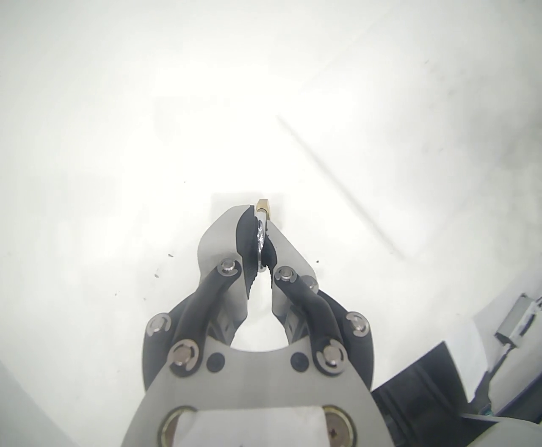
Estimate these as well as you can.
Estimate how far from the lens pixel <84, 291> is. 7.3 inches.
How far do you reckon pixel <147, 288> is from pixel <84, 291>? I'd say 2.4 inches.
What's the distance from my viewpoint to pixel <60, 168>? 6.8 inches from the camera.
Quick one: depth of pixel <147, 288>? Somewhere near 7.5 inches.
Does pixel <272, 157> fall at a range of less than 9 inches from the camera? Yes
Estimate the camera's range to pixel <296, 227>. 7.7 inches or so.
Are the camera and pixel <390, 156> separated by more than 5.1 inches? Yes
